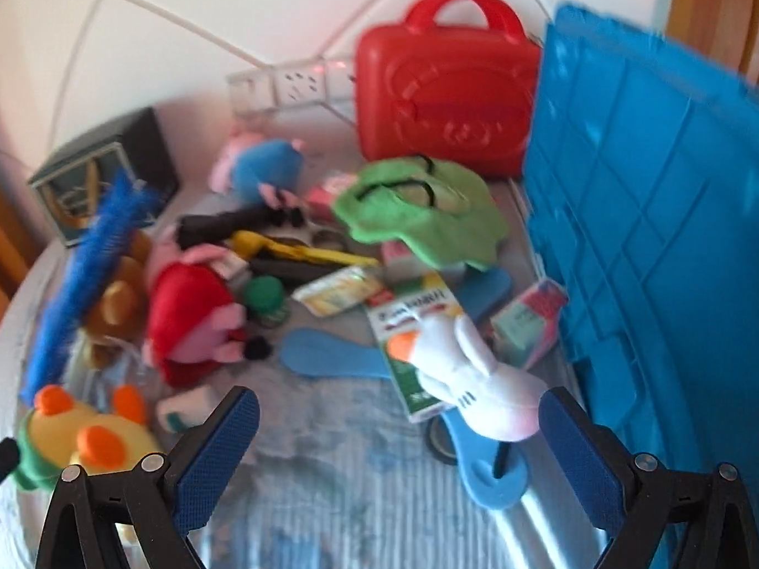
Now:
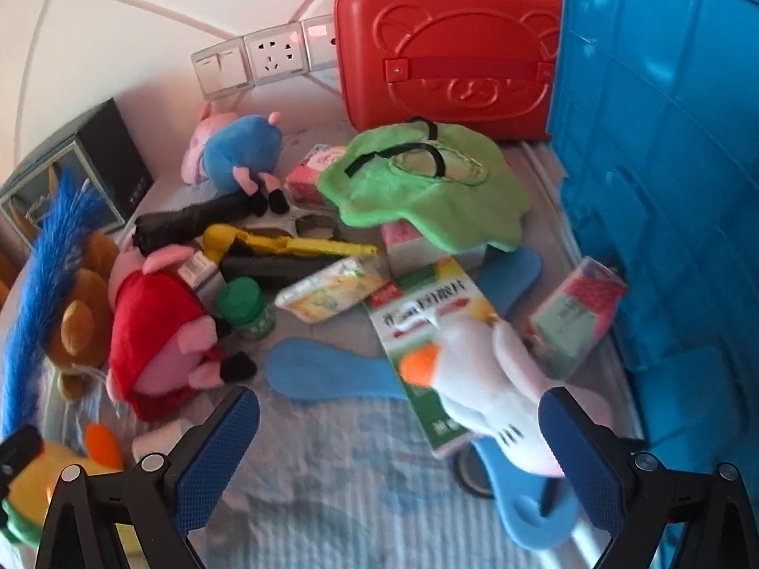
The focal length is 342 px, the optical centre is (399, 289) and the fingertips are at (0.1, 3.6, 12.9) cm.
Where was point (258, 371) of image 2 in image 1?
[273, 352]
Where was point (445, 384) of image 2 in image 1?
[420, 359]
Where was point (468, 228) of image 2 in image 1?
[451, 250]
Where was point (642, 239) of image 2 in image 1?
[575, 262]
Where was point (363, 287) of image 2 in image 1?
[364, 290]
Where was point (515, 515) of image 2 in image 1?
[473, 476]
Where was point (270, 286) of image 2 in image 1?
[289, 284]
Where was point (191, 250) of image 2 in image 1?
[224, 249]
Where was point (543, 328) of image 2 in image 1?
[500, 327]
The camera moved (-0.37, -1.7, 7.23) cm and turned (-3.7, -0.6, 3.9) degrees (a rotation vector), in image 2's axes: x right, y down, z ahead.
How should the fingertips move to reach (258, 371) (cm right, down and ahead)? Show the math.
In image 1: (273, 352)
Lens distortion: small
With the camera's turn undone = (273, 352) rotated by (3.7, 0.6, -3.9) degrees = (282, 337)
Parallax in y = 337 - 371 = -34 px
Pixels from centre = 337 - 289 = 48 px
Depth = (focal length × move down - pixels from centre × move ahead) / parallax = (342 × (-1.7) - 48 × 7.23) / (-34) = (-581.4 - 347.04) / (-34) = -928.44 / (-34) = 27.3 cm
Right of the camera ≈ -12.3 cm
Down from the camera ≈ 7.1 cm
From the fingertips = (right, down, depth) - fingertips = (-12.3, 7.1, 27.3) - (0.1, 3.6, 12.9) = (-12.4, 3.5, 14.4) cm
If I closed now, would that point be between the fingertips? no
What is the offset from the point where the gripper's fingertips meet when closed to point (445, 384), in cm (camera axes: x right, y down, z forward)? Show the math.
In image 1: (420, 359)
Lens distortion: small
With the camera's turn undone = (420, 359) rotated by (3.7, 0.6, -3.9) degrees = (427, 335)
Parallax in y = 335 - 384 = -49 px
Pixels from centre = 335 - 289 = 46 px
Depth = (focal length × move down - pixels from centre × move ahead) / parallax = (342 × (-1.7) - 46 × 7.23) / (-49) = (-581.4 - 332.58) / (-49) = -913.98 / (-49) = 18.7 cm
Right of the camera = (x - centre x) × depth / focal length = (445 - 399) × 18.7 / 342 = 2.5 cm
Down from the camera = (y - centre y) × depth / focal length = (384 - 289) × 18.7 / 342 = 5.2 cm
From the fingertips = (right, down, depth) - fingertips = (2.5, 5.2, 18.7) - (0.1, 3.6, 12.9) = (2.4, 1.6, 5.8) cm
If I closed now, would that point be between the fingertips? no
